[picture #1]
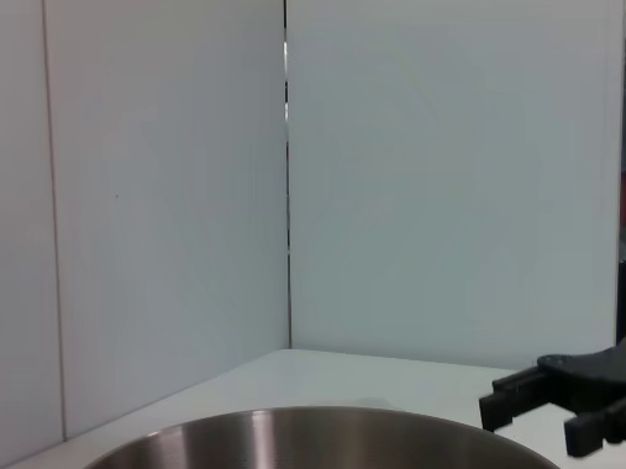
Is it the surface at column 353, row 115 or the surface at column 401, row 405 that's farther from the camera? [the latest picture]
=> the surface at column 353, row 115
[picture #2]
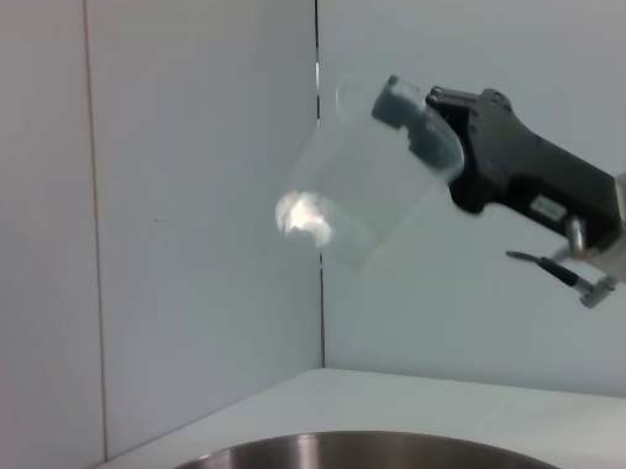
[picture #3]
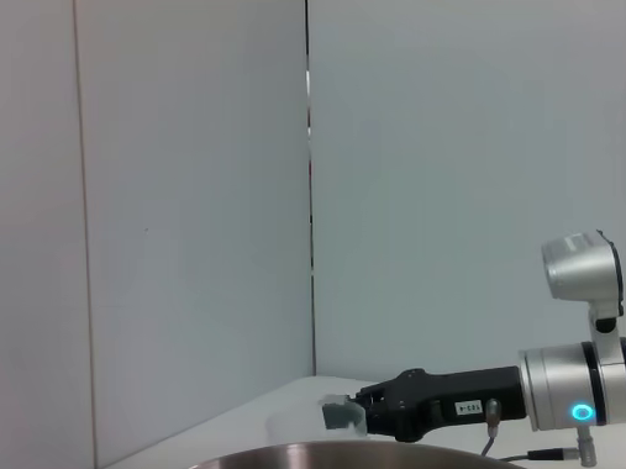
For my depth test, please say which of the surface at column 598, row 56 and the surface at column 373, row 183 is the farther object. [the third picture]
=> the surface at column 373, row 183
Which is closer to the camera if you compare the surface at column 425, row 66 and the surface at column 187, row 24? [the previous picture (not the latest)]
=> the surface at column 187, row 24
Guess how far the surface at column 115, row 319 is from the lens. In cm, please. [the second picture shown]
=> about 67.0 cm
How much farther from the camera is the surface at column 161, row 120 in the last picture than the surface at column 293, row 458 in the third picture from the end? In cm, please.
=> 33.1 cm
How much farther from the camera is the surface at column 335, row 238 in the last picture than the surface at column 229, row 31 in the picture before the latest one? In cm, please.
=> 18.1 cm
